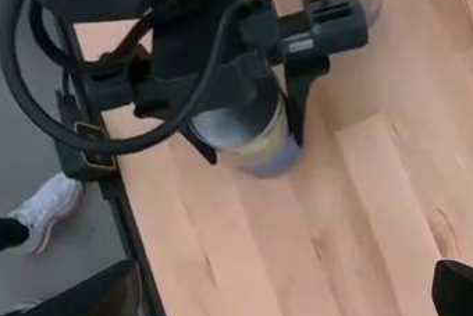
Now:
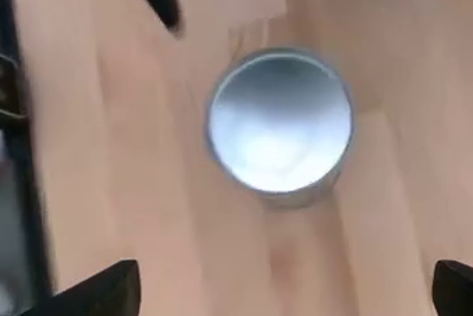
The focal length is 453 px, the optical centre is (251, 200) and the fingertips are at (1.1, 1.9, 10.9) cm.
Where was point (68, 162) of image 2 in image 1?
[149, 193]
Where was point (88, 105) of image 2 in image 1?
[159, 151]
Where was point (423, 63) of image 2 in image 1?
[405, 72]
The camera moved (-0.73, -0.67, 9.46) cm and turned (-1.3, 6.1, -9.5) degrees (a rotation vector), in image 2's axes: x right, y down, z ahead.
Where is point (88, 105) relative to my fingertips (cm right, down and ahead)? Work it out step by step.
Same point in image 1: (159, 151)
Lens distortion: small
With the camera's turn undone = (159, 151) rotated by (1.3, -6.1, 9.5) degrees = (118, 120)
Disparity in x = 118 - 88 = 30 px
Pixels from centre = 118 - 251 = -133 px
Depth = (focal length · move right - pixels from centre · move ahead) / disparity = (453 · (-0.73) - (-133) · 9.46) / 30 = (-330.69 - (-1258.18)) / 30 = 927.49 / 30 = 30.9 cm
Right of the camera = (x - centre x) · depth / focal length = (88 - 251) · 30.9 / 453 = -11.1 cm
Down from the camera = (y - centre y) · depth / focal length = (105 - 200) · 30.9 / 453 = -6.5 cm
From the fingertips = (right, down, depth) - fingertips = (-11.1, -6.5, 30.9) - (1.1, 1.9, 10.9) = (-12.2, -8.4, 20.0) cm
If I closed now, would that point be between the fingertips? no
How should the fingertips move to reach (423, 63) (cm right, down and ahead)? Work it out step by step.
Same point in image 1: (405, 72)
Lens distortion: small
With the camera's turn undone = (405, 72) rotated by (1.3, -6.1, 9.5) degrees = (373, 88)
Disparity in x = 373 - 423 = -50 px
Pixels from centre = 373 - 251 = 122 px
Depth = (focal length · move right - pixels from centre · move ahead) / disparity = (453 · (-0.73) - 122 · 9.46) / (-50) = (-330.69 - 1154.12) / (-50) = -1484.81 / (-50) = 29.7 cm
Right of the camera = (x - centre x) · depth / focal length = (423 - 251) · 29.7 / 453 = 11.3 cm
Down from the camera = (y - centre y) · depth / focal length = (63 - 200) · 29.7 / 453 = -9.0 cm
From the fingertips = (right, down, depth) - fingertips = (11.3, -9.0, 29.7) - (1.1, 1.9, 10.9) = (10.2, -10.9, 18.8) cm
If I closed now, would that point be between the fingertips? no
